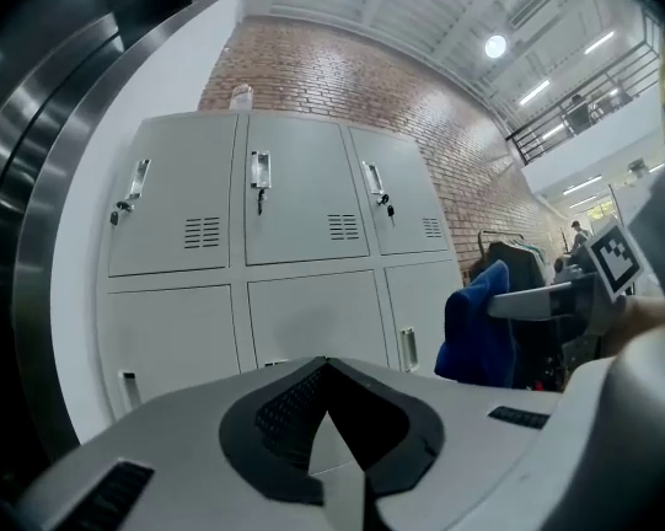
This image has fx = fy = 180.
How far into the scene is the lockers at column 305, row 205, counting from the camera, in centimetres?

38.8 cm.

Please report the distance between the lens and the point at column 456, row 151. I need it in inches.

Approximately 60.3 in.

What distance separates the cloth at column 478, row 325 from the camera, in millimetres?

About 170 mm.

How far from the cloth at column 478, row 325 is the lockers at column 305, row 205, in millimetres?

My estimate is 366 mm.

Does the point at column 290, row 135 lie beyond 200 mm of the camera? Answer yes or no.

Yes

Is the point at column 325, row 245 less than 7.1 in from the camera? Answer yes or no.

No

